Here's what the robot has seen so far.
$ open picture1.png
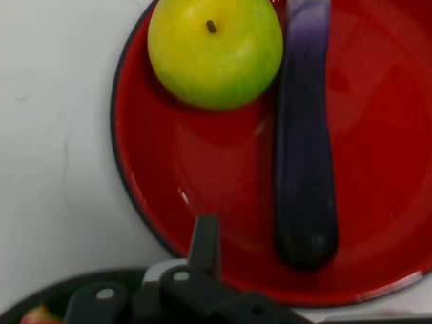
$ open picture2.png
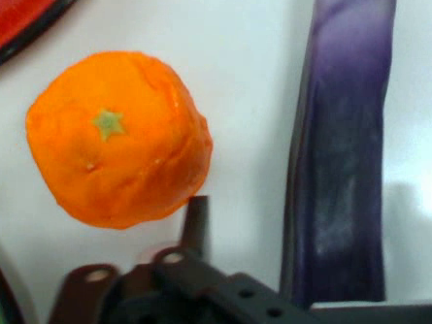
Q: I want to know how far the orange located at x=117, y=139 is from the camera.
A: 190mm
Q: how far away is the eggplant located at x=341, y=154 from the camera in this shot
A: 212mm
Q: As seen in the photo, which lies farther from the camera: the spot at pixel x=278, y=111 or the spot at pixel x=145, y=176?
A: the spot at pixel x=278, y=111
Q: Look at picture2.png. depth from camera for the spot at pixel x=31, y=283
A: 238mm
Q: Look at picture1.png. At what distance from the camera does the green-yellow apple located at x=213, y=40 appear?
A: 319mm
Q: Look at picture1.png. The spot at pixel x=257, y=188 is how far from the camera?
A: 358mm
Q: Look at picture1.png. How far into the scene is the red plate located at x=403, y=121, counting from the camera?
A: 365mm
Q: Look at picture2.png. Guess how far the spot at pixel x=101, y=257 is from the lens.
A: 236mm
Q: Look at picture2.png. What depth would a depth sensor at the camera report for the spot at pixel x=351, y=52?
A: 215mm
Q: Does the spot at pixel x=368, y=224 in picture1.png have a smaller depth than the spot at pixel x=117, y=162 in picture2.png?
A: no
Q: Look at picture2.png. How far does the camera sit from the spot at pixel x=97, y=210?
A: 200mm
